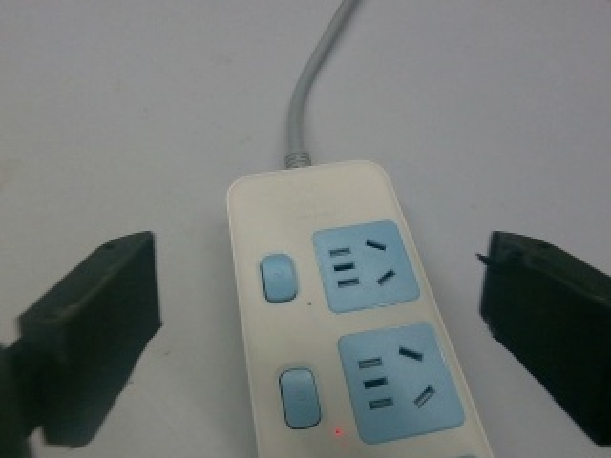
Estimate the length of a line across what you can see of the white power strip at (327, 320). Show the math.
Physical size ≈ 6.9 cm
Endpoints: (242, 331), (436, 307)
Apparent size = √((436 − 242)² + (331 − 307)²) = 195 px
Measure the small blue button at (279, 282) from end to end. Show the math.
Physical size ≈ 1.9 cm
Endpoints: (275, 254), (283, 303)
Apparent size = √((283 − 275)² + (303 − 254)²) = 50 px
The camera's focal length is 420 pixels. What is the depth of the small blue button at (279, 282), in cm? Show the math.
Depth = focal length × physical size ÷ apparent size = 420 × 1.9 ÷ 50 = 16.0 cm
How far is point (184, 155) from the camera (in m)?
0.224
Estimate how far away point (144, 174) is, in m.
0.218
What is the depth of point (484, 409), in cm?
15.8
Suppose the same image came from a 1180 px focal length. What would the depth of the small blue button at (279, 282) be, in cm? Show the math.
Depth = focal length × physical size ÷ apparent size = 1180 × 1.9 ÷ 50 = 44.8 cm
